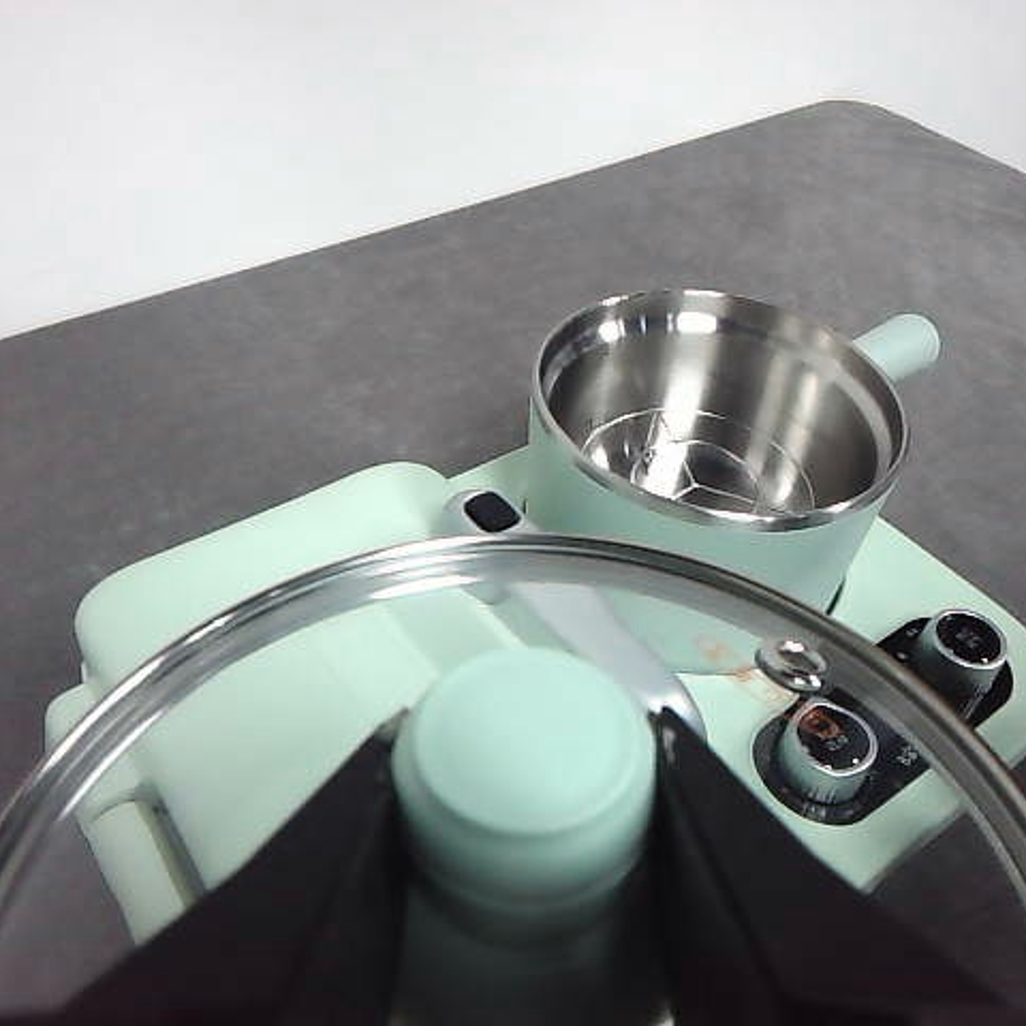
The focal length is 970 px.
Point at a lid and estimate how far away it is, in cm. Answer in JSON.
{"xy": [849, 768], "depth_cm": 35.4}
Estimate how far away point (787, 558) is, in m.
0.37
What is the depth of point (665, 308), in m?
0.46
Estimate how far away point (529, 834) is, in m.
0.10
